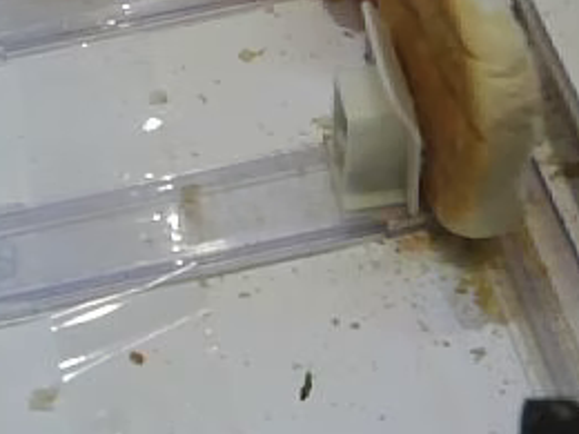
the spot at [399, 332] camera depth (centimetres)	30.6
the spot at [462, 366] depth estimate (centimetres)	30.0
the spot at [430, 279] depth estimate (centimetres)	31.5
